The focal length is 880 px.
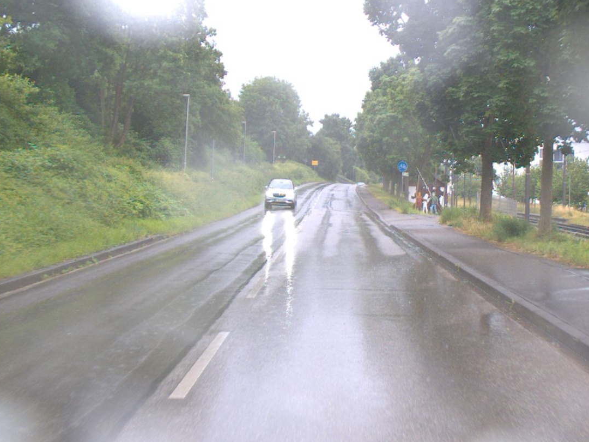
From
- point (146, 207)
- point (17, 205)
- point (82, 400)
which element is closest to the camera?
point (82, 400)

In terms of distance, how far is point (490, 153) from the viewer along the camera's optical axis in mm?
30156

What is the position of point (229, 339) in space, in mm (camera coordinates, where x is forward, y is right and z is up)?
(9307, -672, -1176)

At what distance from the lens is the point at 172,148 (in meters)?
67.3

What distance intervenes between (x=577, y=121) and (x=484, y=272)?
7248 mm

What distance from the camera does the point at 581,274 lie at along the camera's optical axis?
46.4 ft

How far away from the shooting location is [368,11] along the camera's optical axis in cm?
3192

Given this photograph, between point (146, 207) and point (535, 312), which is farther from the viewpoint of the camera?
point (146, 207)

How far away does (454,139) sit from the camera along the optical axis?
3090cm

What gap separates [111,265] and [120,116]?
138ft

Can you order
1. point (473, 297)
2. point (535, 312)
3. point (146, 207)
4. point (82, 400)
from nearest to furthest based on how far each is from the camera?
1. point (82, 400)
2. point (535, 312)
3. point (473, 297)
4. point (146, 207)

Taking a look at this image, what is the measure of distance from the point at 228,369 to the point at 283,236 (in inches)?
1791

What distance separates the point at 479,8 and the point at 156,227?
34.9 feet

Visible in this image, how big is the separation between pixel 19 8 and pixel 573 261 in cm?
2531

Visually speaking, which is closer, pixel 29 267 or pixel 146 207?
pixel 29 267

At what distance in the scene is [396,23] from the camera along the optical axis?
105 ft

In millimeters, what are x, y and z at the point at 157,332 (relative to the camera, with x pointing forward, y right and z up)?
(9559, -1447, -1130)

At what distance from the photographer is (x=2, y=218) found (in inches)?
677

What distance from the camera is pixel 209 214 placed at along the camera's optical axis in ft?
119

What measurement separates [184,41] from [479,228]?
40.3 m

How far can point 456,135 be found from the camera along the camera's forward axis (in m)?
32.3

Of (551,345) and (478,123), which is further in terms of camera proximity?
(478,123)

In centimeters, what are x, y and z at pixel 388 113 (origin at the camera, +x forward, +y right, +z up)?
(5736, 615, 674)
